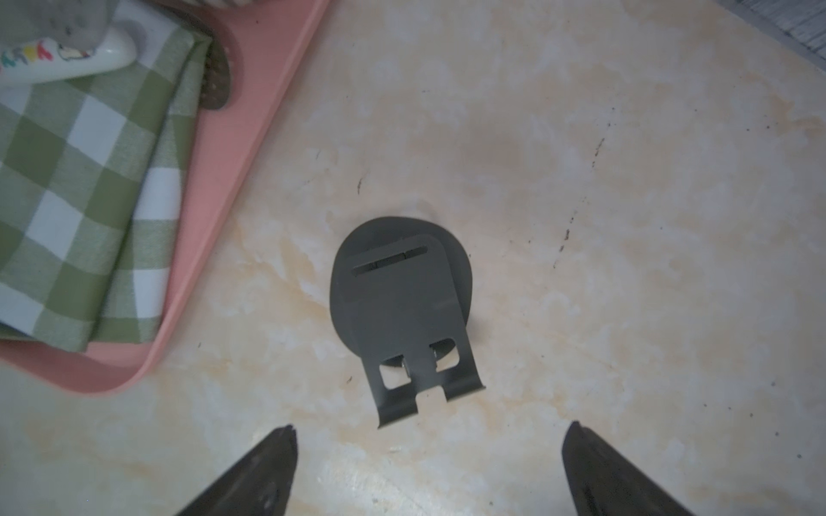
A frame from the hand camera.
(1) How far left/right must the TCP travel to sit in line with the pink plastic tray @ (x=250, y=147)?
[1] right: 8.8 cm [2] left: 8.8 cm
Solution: [2]
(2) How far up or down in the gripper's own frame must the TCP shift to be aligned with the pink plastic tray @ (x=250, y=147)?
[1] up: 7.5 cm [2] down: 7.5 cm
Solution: [1]
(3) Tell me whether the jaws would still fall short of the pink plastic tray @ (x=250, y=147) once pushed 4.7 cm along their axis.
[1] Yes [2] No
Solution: [1]
